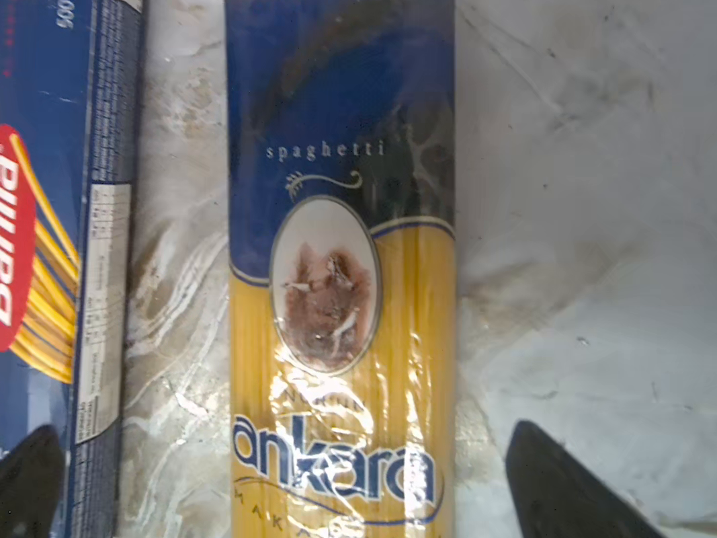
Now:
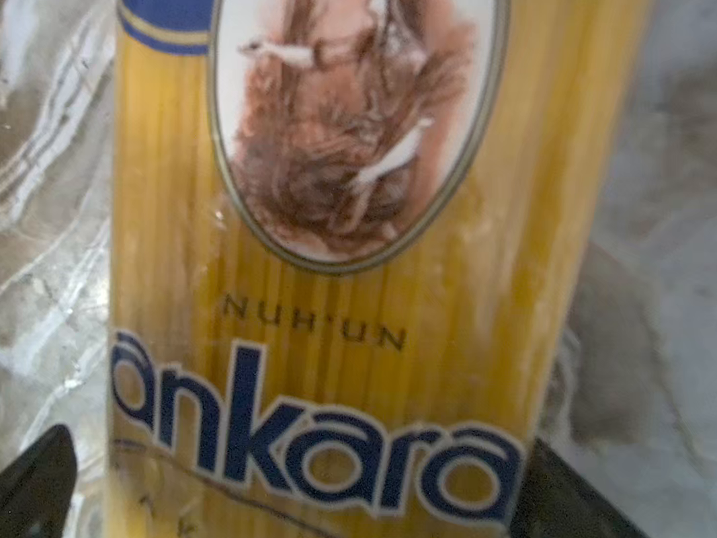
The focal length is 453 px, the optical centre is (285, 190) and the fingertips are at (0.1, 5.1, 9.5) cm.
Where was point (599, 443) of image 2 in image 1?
[468, 482]
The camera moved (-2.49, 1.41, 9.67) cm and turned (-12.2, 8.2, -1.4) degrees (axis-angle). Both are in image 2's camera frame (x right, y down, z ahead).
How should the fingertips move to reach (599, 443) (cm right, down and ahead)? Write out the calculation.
Match in image 1: (468, 482)
Lens distortion: small
Without the rotation = (468, 482) rotated by (12.2, -8.2, 1.4) degrees = (377, 354)
Parallax in x = 377 - 599 = -222 px
Pixels from centre = 377 - 285 = 92 px
Depth = (focal length · move right - pixels from centre · move ahead) / parallax = (453 · (-2.49) - 92 · 9.67) / (-222) = (-1127.97 - 889.64) / (-222) = -2017.61 / (-222) = 9.1 cm
Right of the camera ≈ 6.3 cm
Down from the camera ≈ 4.8 cm
Offset = (right, down, depth) - fingertips = (6.3, 4.8, 9.1) - (0.1, 5.1, 9.5) = (6.2, -0.3, -0.4) cm
Is that point where the fingertips would close? no
